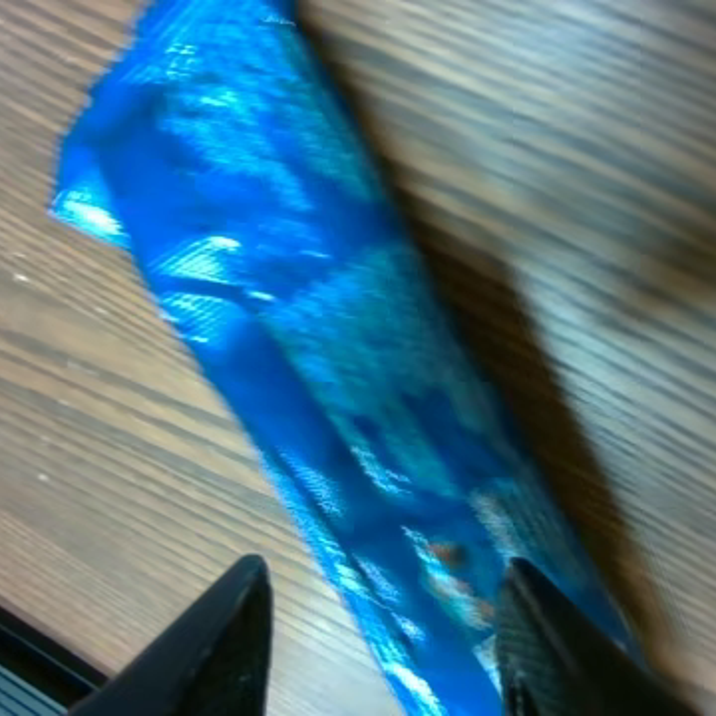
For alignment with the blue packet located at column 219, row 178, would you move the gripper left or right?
left

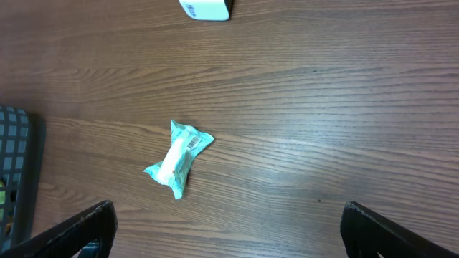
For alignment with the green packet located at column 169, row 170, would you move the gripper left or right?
left

